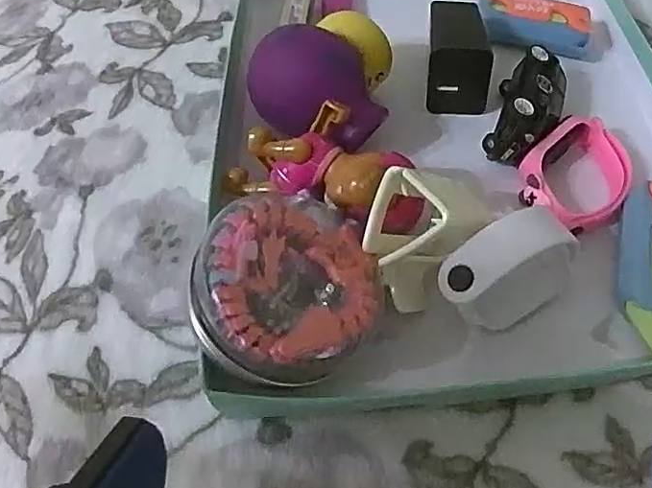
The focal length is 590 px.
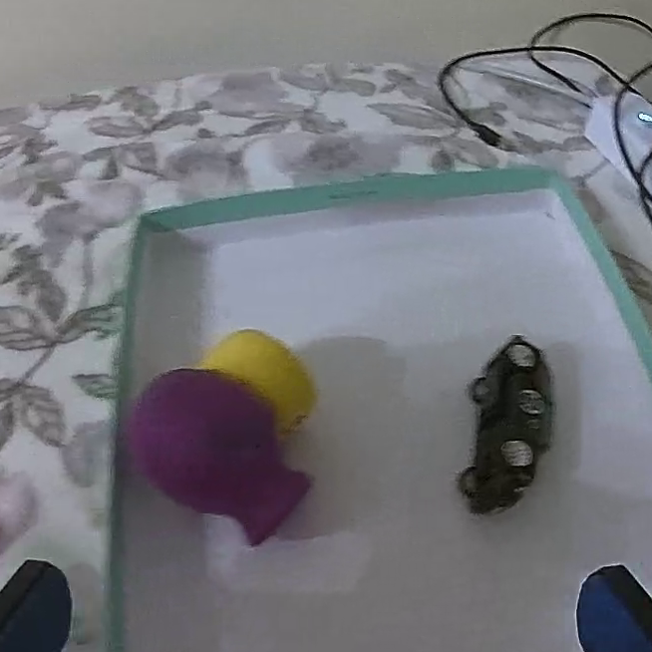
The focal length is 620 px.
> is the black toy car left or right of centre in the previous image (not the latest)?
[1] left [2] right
2
